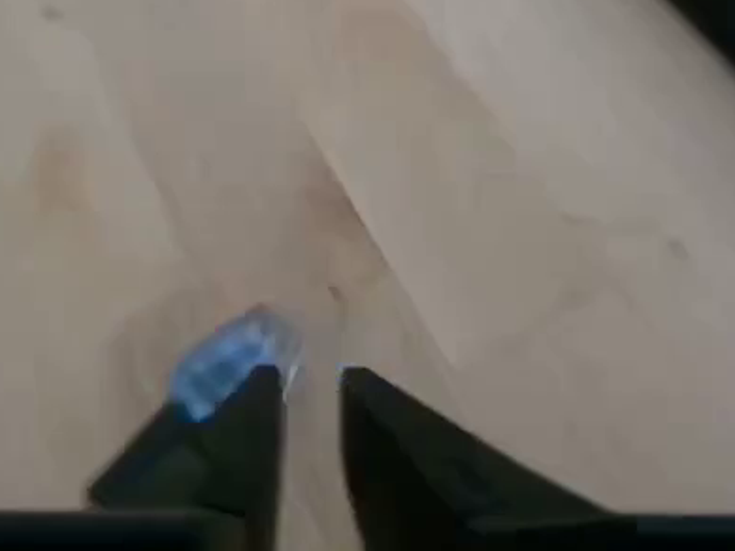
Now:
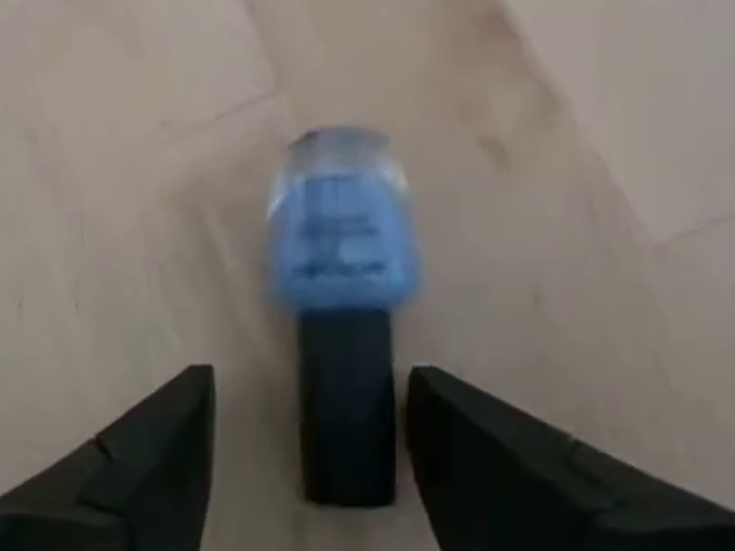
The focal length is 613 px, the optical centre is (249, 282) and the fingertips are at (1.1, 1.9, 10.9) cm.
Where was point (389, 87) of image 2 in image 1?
[266, 255]
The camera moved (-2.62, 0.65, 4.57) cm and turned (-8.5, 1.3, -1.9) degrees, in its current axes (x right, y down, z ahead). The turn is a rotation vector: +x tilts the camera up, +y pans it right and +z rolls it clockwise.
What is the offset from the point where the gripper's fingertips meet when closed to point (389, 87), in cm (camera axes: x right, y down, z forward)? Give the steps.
Match in image 1: (266, 255)
Lens distortion: small
Corrected for the turn = (266, 255) rotated by (8.5, -1.3, 1.9) degrees = (255, 163)
Parallax in x = 255 - 389 = -134 px
Pixels from centre = 255 - 249 = 6 px
Depth = (focal length * move right - pixels from centre * move ahead) / parallax = (613 * (-2.62) - 6 * 4.57) / (-134) = (-1606.06 - 27.42) / (-134) = -1633.48 / (-134) = 12.2 cm
Right of the camera = (x - centre x) * depth / focal length = (389 - 249) * 12.2 / 613 = 2.8 cm
Down from the camera = (y - centre y) * depth / focal length = (87 - 282) * 12.2 / 613 = -3.9 cm
From the fingertips = (right, down, depth) - fingertips = (2.8, -3.9, 12.2) - (1.1, 1.9, 10.9) = (1.7, -5.8, 1.3) cm
If I closed now, would that point be between the fingertips? no
